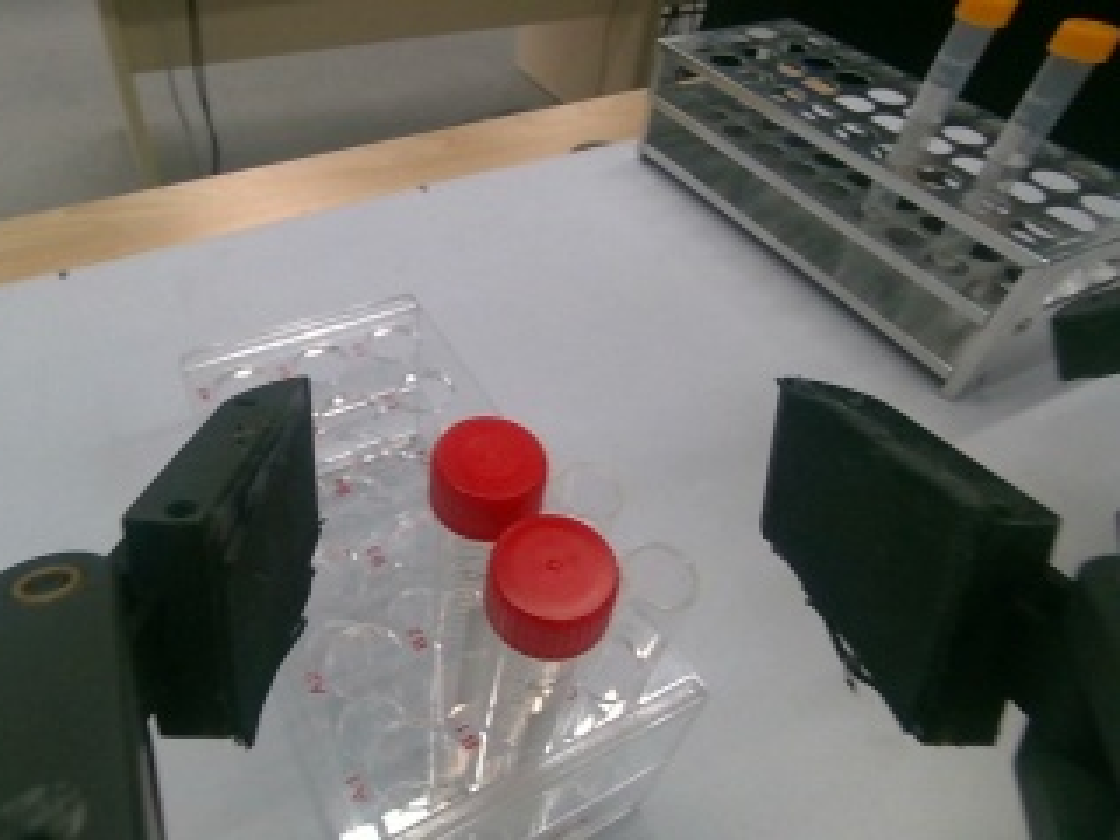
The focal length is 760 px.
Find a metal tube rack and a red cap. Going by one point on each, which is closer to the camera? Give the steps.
Metal tube rack: at (778, 106), depth ~ 37.5 cm
Red cap: at (554, 568), depth ~ 11.9 cm
Comparison: 11.9 < 37.5
Answer: red cap
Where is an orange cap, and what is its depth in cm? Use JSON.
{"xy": [1086, 40], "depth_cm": 29.9}
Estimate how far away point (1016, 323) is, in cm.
30.9
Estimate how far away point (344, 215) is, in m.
0.420
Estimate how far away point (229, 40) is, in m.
1.371
